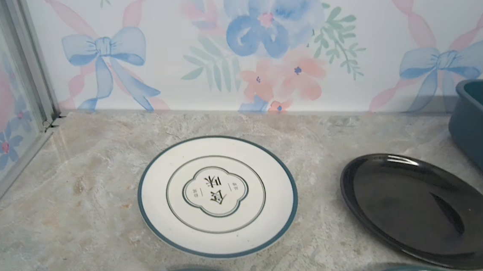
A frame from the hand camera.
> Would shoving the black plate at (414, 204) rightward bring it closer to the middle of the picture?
No.
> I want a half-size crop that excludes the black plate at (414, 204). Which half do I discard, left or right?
Right.
